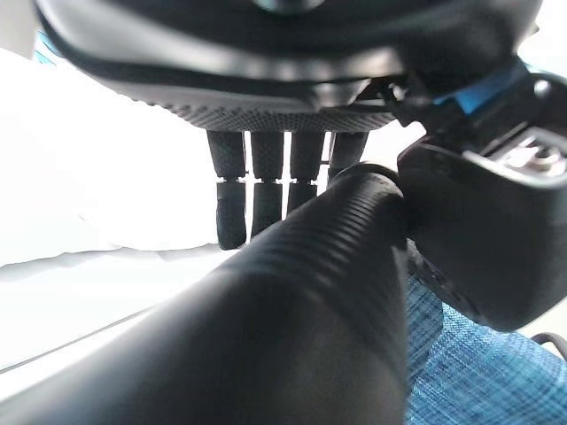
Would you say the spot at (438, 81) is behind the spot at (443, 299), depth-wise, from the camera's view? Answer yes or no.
no
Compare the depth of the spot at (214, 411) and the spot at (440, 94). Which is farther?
the spot at (440, 94)
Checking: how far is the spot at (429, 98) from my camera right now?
2 inches
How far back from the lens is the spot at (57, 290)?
10 inches
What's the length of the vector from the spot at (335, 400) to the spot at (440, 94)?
2 inches
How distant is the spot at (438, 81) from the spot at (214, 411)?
3 inches
